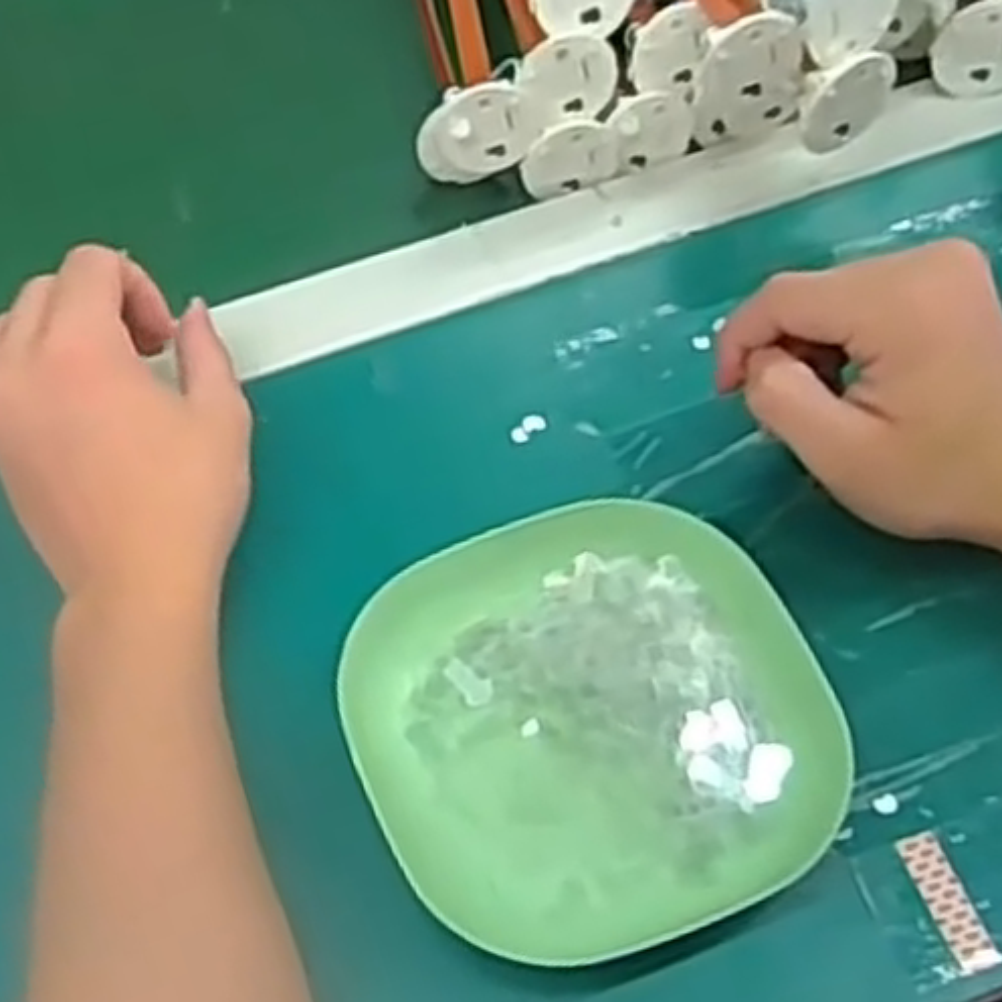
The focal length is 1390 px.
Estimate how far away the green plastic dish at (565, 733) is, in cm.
44.6
